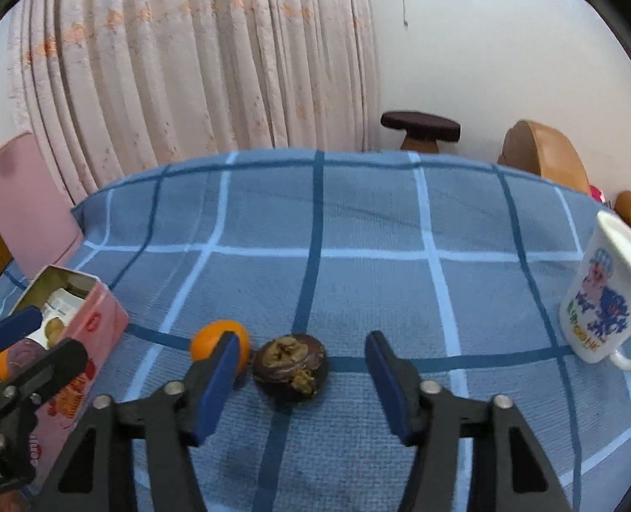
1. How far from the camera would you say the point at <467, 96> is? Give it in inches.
It's 63.5 in away.
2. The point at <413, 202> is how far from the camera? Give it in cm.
About 23.8 cm.
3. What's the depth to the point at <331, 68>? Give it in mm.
About 1553 mm from the camera.
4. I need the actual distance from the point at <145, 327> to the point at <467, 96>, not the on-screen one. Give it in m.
Around 2.468 m, point to point.
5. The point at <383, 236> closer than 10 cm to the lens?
No.
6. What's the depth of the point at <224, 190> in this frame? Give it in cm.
The camera is 27.2 cm from the point at <224, 190>.
